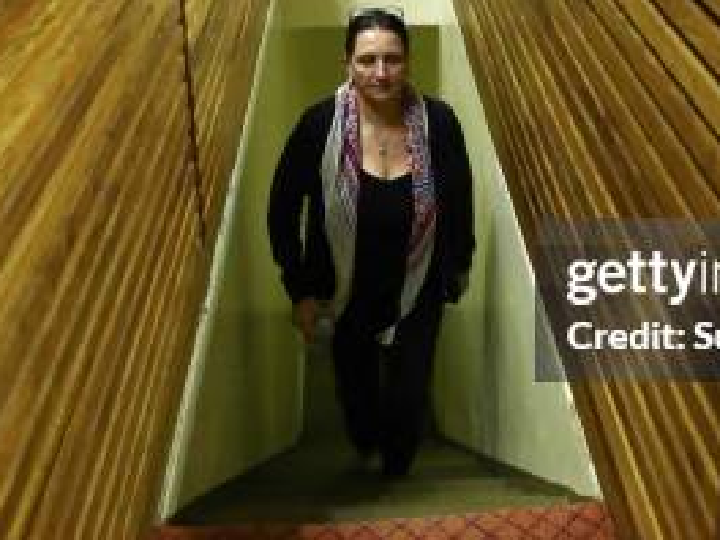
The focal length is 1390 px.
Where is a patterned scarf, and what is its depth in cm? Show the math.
Position in the image: (350, 197)
Opposite edges: (347, 83), (394, 339)
Apparent span = √((394 - 347)² + (339 - 83)²) = 260 px
True span ≈ 69.7 cm
Distance = focal length · true span / apparent span = 1390 · 69.7 / 260 = 372.6 cm
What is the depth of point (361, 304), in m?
3.94
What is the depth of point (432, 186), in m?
3.75
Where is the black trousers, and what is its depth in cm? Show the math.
Position in the image: (385, 385)
Opposite edges: (385, 473), (418, 304)
Apparent span = √((418 - 385)² + (473 - 304)²) = 172 px
True span ≈ 50.6 cm
Distance = focal length · true span / apparent span = 1390 · 50.6 / 172 = 408.9 cm
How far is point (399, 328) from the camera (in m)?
4.00
